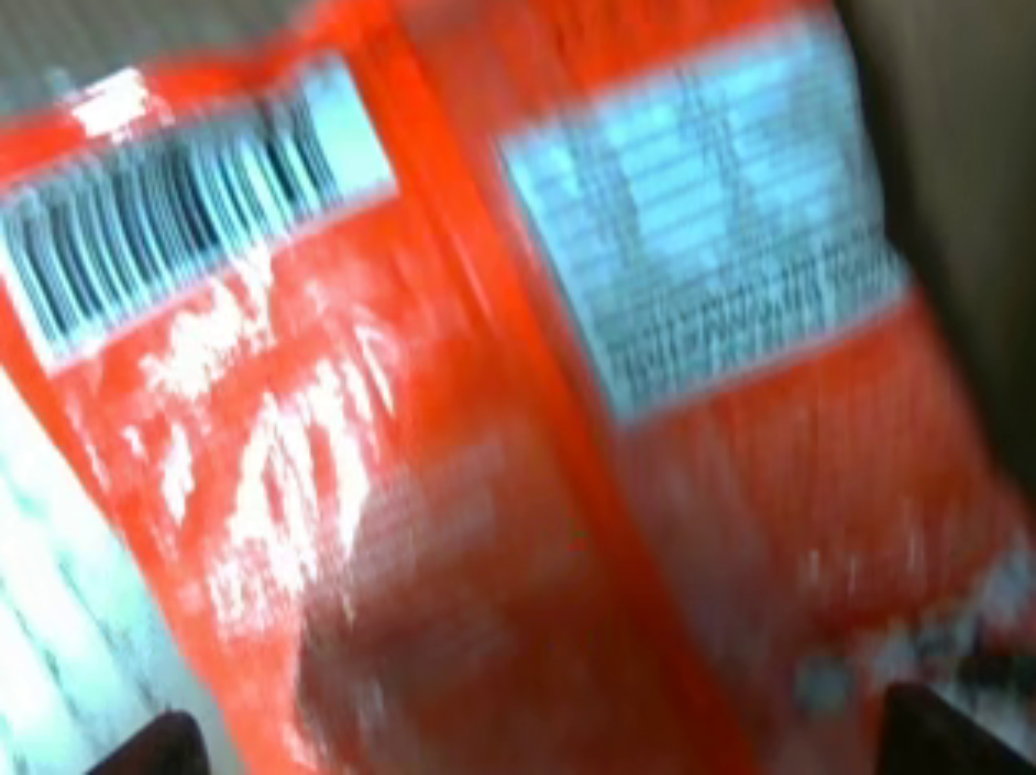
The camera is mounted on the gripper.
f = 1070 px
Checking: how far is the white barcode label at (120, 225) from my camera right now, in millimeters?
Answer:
Approximately 107 mm.
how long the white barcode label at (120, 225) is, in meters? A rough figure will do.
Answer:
Around 0.04 m long.
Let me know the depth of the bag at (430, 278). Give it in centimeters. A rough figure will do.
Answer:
It's roughly 11 cm from the lens.
